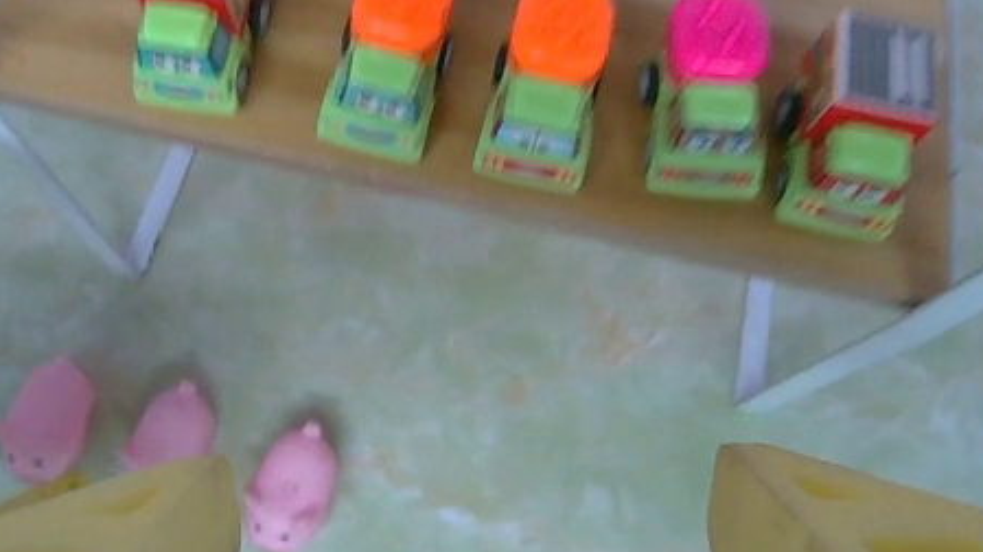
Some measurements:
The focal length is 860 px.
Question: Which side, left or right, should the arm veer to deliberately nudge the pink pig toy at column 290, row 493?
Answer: left

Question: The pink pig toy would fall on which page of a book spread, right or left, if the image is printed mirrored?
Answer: right

